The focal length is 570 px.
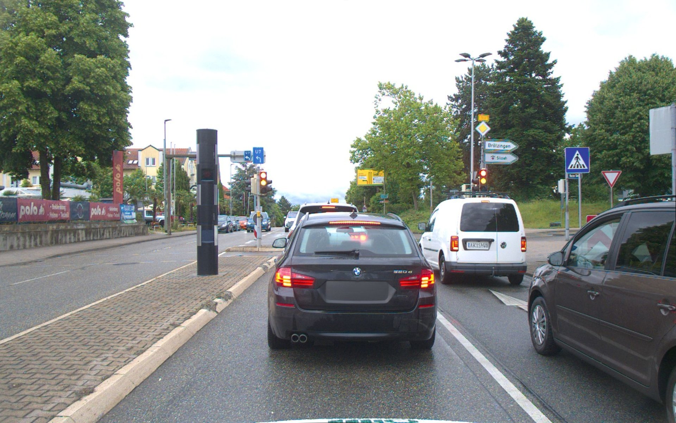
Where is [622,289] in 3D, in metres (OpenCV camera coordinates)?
(2.25, 0.62, 4.59)

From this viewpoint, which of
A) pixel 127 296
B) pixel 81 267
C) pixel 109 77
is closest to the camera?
pixel 127 296

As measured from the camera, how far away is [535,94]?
190ft

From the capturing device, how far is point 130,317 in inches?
290

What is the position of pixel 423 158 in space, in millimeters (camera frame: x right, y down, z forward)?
(7664, -4554, 54306)

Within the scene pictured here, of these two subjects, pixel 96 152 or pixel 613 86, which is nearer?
pixel 96 152

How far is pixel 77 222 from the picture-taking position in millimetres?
30227

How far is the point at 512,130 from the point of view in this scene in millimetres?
58445

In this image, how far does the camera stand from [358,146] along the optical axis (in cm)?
5680

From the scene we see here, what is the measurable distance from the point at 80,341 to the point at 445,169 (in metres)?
50.8

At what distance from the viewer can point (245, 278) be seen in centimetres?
1178

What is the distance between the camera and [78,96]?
37.9m

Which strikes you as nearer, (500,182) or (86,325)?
(86,325)

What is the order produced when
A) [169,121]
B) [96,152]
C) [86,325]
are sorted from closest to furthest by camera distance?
[86,325] < [96,152] < [169,121]

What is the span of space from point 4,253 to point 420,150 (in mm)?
37272

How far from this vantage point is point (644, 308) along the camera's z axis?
169 inches

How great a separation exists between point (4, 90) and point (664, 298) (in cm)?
3664

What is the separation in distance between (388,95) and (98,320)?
50.1 meters

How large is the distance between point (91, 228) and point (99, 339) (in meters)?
27.1

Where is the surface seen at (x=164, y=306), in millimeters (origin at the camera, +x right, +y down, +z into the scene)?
(-2560, 1346, 8132)

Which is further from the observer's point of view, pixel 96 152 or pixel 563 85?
pixel 563 85

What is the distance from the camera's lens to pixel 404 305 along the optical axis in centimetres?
543

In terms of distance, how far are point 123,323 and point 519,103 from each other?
5678cm
